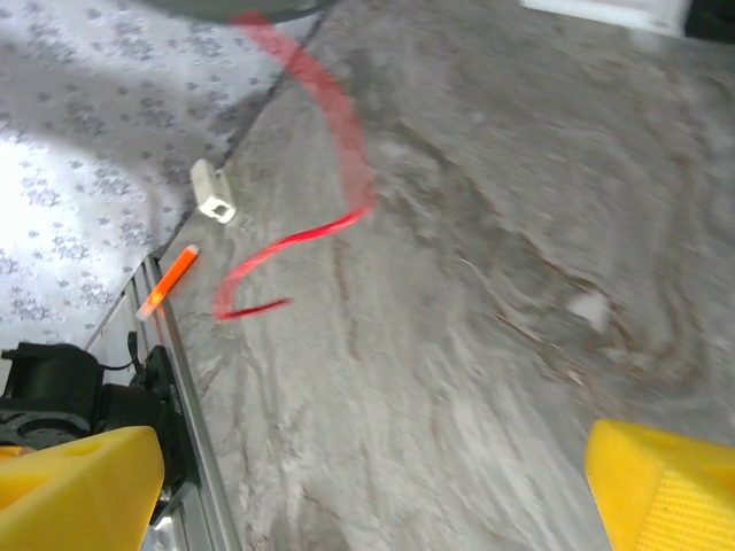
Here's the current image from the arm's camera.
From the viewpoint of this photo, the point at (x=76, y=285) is 674 mm away.
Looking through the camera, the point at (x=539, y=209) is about 280 mm away.
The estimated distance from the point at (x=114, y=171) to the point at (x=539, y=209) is 583 mm.
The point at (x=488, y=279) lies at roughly 285 mm from the camera.
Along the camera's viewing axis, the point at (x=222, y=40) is 605 mm out.
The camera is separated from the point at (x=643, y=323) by 219 mm.
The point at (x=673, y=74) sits 255 mm from the camera.
